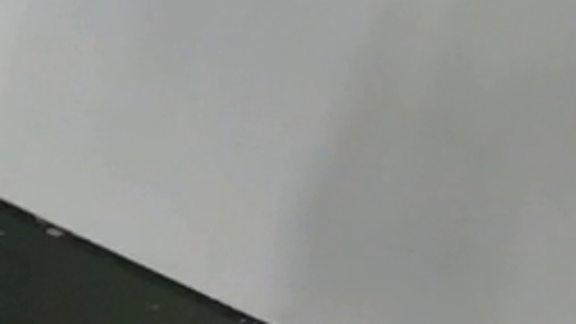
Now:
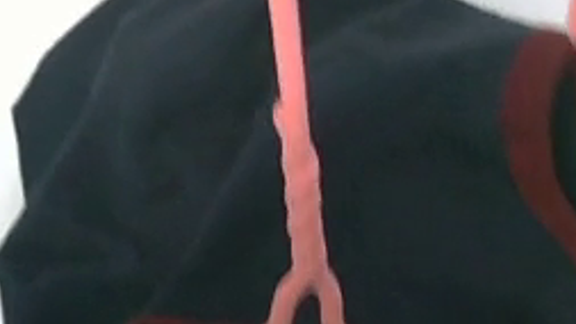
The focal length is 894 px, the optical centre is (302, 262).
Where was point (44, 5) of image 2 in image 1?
out of view
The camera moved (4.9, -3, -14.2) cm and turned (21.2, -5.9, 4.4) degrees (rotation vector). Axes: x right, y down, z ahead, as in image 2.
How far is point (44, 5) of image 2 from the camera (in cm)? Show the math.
Same point in image 1: out of view, so can't triangulate
Depth by eye ≈ 53.2 cm
